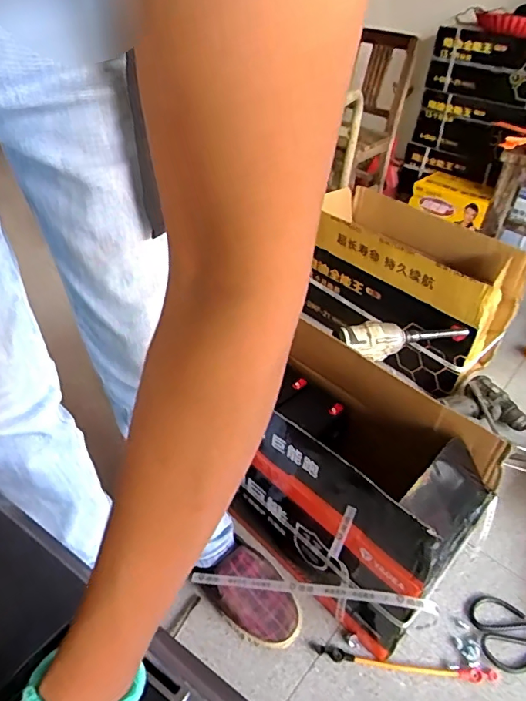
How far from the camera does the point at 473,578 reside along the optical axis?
74.1 cm

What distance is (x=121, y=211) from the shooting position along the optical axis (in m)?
0.397

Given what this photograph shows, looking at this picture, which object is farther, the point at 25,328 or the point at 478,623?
the point at 478,623

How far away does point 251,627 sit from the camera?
2.125 feet

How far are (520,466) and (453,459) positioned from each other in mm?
358

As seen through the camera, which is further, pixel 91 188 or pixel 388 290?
pixel 388 290

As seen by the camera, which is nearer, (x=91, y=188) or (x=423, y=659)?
(x=91, y=188)

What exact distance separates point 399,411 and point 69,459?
17.04 inches

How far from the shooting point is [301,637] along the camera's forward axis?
66.5cm

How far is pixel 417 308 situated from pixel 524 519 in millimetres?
432

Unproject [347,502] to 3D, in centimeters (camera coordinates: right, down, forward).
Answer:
(9.6, 17.4, 55.6)

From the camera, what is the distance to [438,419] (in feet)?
2.062

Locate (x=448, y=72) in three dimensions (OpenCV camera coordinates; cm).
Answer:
(70.2, -105.5, 184.5)

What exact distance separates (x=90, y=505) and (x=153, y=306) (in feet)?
0.947

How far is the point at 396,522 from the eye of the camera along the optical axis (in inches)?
20.09

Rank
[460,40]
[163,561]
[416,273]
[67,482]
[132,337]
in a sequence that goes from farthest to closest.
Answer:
1. [460,40]
2. [416,273]
3. [67,482]
4. [132,337]
5. [163,561]

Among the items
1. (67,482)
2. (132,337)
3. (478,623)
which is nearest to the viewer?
(132,337)

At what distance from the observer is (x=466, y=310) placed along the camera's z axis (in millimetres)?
916

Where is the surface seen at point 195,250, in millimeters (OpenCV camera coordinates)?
(-24, -35, 171)

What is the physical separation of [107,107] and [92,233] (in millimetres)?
97

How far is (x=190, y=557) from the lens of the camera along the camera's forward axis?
0.201 m

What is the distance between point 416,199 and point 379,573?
1600 millimetres

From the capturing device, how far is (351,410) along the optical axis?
2.466ft
